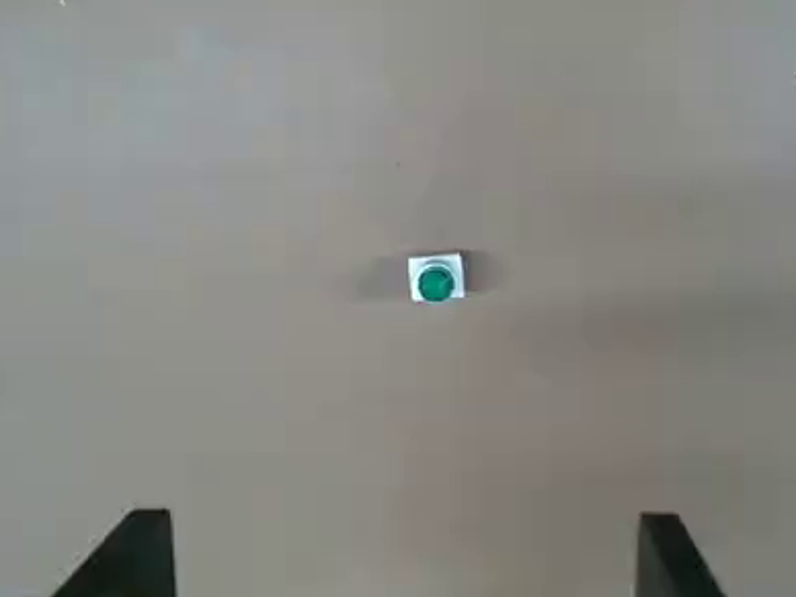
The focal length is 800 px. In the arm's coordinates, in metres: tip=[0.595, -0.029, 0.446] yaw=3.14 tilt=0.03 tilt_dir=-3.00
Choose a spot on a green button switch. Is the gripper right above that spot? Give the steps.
Green button switch: at (435, 277)
Where the gripper would land: (435, 272)
Error right in the picture ≈ 0.000 m
Error up in the picture ≈ -0.003 m
Picture right, in the arm's axes = (cos(yaw), sin(yaw)) = (cos(3.14), sin(3.14)) = (-1.000, 0.002)
Picture up, in the arm's axes = (-sin(yaw), cos(yaw)) = (-0.002, -1.000)
Move = error right × picture right + error up × picture up = 0.000 × (-1.000, 0.002) + (-0.003) × (-0.002, -1.000) = (0.000, 0.003) m
Goal = tip + move = (0.595, -0.029) + (0.000, 0.003) = (0.595, -0.026) m
Distance to move = √(0.000² + 0.003²) = 0.003 m
Lined up (within 0.02 m)? 0.003 < 0.02, so yes
